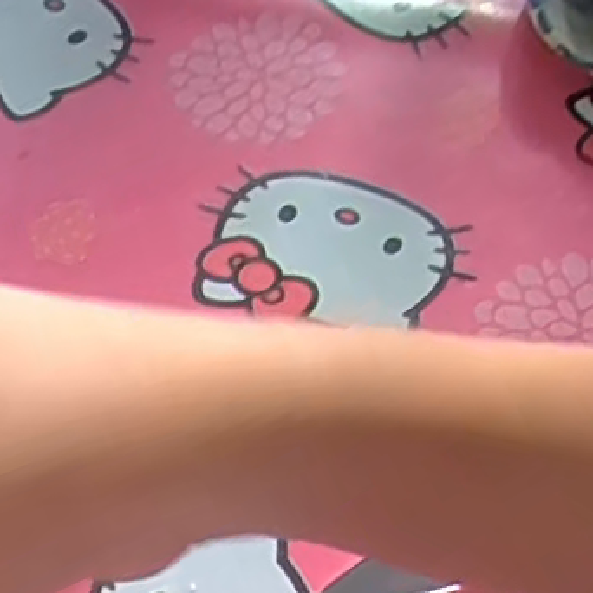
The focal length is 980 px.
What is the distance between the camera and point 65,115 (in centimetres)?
39.1

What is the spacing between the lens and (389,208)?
0.38 meters

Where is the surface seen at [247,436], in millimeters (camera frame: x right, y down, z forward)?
(-8, 22, 155)

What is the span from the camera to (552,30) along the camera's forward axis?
1.333ft

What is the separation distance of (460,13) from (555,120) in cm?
6.3

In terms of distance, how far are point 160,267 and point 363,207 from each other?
0.08 m

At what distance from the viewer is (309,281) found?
14.08 inches

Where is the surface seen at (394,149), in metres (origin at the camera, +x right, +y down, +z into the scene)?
(0.037, -0.055, 0.392)

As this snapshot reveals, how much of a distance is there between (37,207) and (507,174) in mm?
177

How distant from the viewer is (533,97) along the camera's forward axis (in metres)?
0.41

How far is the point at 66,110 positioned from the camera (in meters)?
0.39

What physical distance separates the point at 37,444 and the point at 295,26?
12.56 inches

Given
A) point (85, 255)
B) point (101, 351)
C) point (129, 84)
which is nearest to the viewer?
point (101, 351)

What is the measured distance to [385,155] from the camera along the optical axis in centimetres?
39.0

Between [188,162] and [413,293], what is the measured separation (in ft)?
0.33

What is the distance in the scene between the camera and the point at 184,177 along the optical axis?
0.38 m

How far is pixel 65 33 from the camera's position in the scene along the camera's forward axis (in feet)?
1.36

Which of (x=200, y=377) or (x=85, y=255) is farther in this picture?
(x=85, y=255)

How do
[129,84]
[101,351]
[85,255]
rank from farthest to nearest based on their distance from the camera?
[129,84] → [85,255] → [101,351]

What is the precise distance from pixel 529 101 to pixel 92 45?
17.5cm

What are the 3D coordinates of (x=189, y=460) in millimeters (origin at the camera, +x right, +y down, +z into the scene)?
(-16, 25, 149)

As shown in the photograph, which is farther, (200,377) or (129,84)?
(129,84)

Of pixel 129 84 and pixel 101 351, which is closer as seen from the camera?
pixel 101 351
